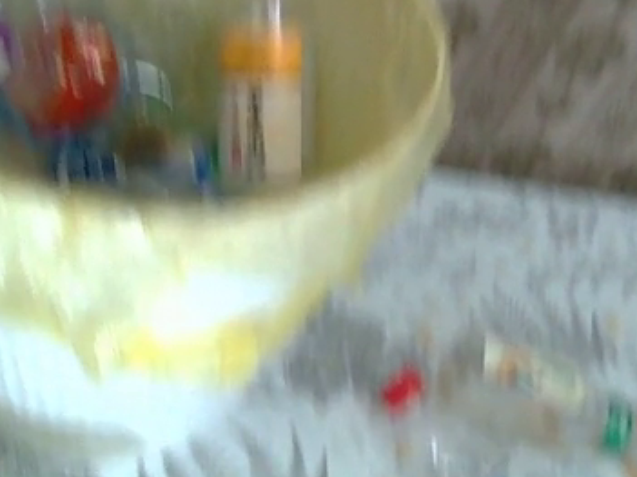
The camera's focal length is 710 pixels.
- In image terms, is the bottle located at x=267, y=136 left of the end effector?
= yes
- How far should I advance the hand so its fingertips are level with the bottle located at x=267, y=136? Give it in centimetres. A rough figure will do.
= 28
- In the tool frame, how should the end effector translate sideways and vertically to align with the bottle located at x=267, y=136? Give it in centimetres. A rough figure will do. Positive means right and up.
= -2, -10
